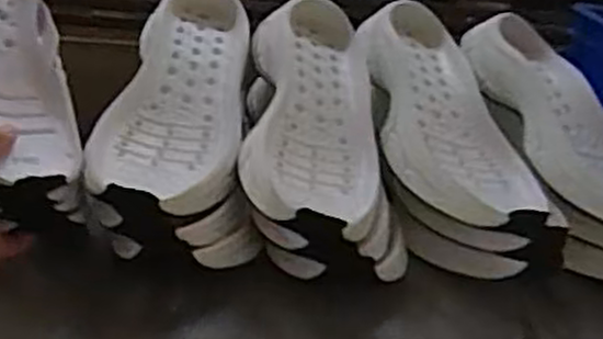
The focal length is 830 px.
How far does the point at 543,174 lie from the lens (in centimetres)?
72.1

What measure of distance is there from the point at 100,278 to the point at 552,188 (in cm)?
38.0

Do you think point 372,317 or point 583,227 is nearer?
point 372,317

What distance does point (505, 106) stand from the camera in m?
0.780

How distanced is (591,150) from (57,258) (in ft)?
1.529

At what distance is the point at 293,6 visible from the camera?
0.787 meters

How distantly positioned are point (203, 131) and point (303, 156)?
0.273 feet

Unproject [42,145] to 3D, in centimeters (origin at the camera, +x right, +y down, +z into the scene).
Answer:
(-18.7, -1.7, 59.3)

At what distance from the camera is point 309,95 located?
722mm

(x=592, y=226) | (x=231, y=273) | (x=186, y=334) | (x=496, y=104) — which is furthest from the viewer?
(x=496, y=104)

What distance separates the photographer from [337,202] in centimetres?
63.2

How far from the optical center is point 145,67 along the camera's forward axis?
700 mm

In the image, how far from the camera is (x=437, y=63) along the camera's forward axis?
0.791 metres

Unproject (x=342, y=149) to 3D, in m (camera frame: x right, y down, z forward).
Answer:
(0.033, -0.016, 0.686)

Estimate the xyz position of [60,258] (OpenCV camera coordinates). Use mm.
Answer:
(-177, 65, 603)

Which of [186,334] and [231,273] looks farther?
[231,273]

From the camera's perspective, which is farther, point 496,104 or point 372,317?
point 496,104

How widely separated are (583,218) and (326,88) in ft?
0.792

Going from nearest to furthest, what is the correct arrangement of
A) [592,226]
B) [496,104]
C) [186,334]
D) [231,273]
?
1. [186,334]
2. [231,273]
3. [592,226]
4. [496,104]

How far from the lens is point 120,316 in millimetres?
576

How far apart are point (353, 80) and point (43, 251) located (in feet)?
1.026

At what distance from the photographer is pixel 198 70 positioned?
0.717m

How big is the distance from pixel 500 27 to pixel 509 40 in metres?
0.015
